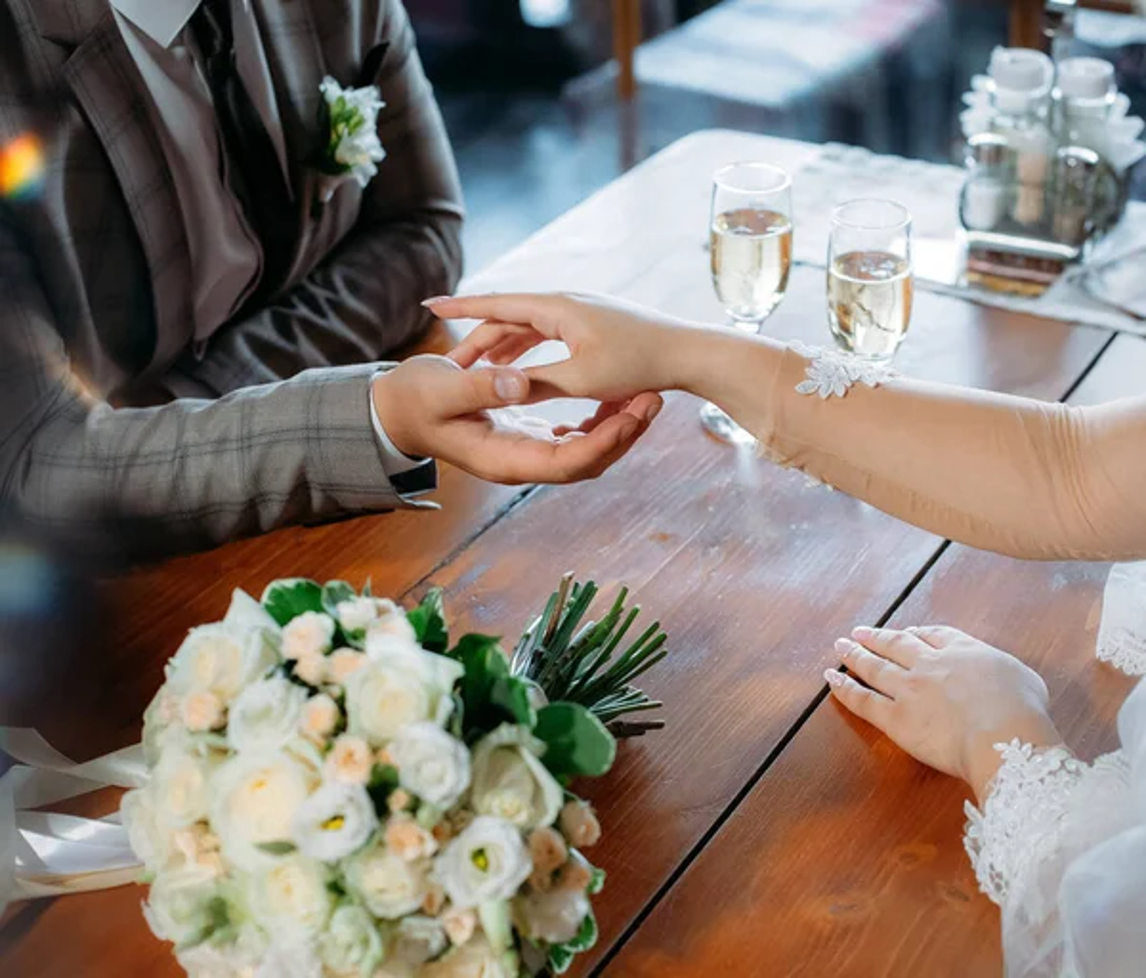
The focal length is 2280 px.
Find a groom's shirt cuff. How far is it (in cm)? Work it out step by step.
Location: (402, 463)
Edges: (371, 382), (423, 493)
Span in pixels = √((423 − 371)² + (493 − 382)²) = 123 px
True span ≈ 7.7 cm
Depth = focal length × true span / span in pixels = 2280 × 7.7 / 123 = 142.7 cm
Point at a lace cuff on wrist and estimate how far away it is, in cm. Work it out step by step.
Location: (1020, 814)
Edges: (982, 891), (1053, 747)
Span in pixels = √((1053 − 982)² + (891 − 747)²) = 161 px
True span ≈ 8.4 cm
Depth = focal length × true span / span in pixels = 2280 × 8.4 / 161 = 119.0 cm
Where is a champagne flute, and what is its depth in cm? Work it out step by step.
Location: (747, 258)
Edges: (730, 444), (759, 163)
Span in pixels = √((759 − 730)² + (444 − 163)²) = 282 px
True span ≈ 19.3 cm
Depth = focal length × true span / span in pixels = 2280 × 19.3 / 282 = 156.0 cm
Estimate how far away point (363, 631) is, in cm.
105.2
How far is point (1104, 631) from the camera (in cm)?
132.8
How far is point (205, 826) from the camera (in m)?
1.036
